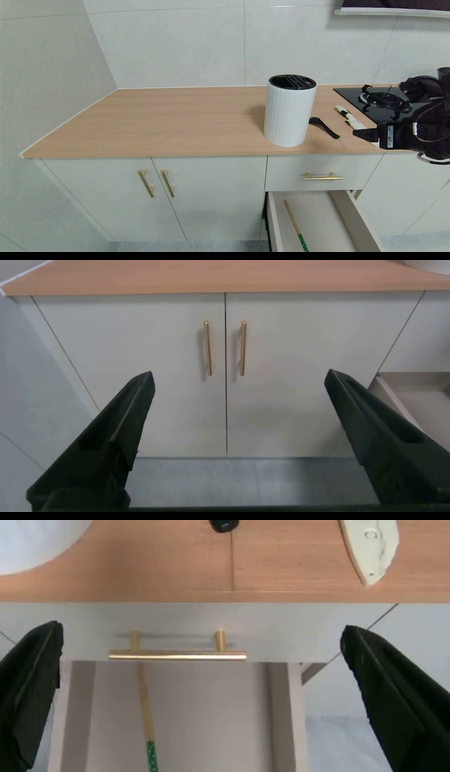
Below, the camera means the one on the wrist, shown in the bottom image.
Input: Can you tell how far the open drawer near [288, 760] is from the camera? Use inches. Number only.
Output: 22.2
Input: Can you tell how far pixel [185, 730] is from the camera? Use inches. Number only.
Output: 26.0
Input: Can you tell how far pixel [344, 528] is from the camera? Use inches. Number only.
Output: 12.7
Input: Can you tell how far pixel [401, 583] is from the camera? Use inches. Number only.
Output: 12.5
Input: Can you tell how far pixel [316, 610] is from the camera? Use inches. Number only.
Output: 12.6
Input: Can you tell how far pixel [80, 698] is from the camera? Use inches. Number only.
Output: 22.5
